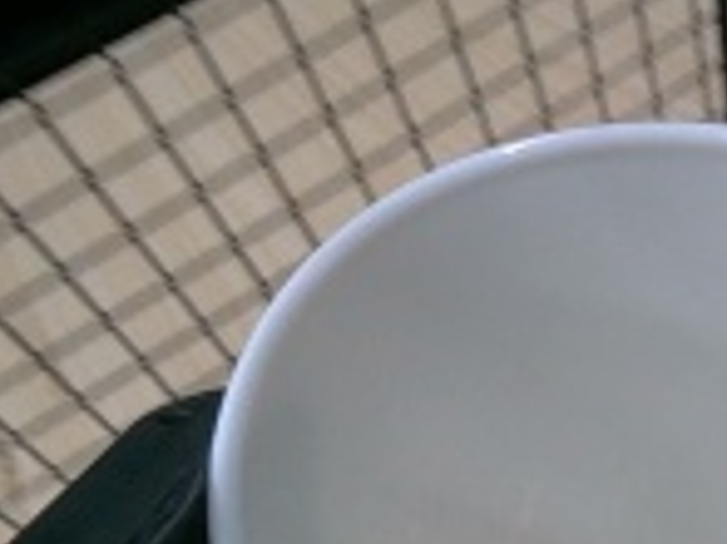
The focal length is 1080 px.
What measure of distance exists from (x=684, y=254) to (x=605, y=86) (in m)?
0.291

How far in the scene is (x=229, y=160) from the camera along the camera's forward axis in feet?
1.341

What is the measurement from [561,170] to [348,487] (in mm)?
33

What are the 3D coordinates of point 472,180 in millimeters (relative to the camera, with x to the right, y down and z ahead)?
(9, -7, 89)

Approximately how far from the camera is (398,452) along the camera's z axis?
0.320 ft

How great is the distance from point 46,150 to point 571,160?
0.391 metres

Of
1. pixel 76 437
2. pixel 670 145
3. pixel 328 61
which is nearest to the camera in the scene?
pixel 670 145

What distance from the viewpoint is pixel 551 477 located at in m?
0.113

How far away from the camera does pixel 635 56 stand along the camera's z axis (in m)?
0.380

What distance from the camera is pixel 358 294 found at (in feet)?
0.291

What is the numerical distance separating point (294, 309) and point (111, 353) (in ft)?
0.953

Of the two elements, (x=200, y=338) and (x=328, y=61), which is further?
(x=328, y=61)

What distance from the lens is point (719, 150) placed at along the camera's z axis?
0.283 feet

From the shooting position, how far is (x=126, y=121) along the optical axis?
1.478 feet

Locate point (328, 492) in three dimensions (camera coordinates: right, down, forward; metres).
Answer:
(-0.003, 0.019, 0.091)

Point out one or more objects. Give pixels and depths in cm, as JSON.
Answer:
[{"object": "empty cup", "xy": [694, 521], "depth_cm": 11.7}]

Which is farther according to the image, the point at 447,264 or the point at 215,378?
the point at 215,378

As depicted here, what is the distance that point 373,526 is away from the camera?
9.8 cm
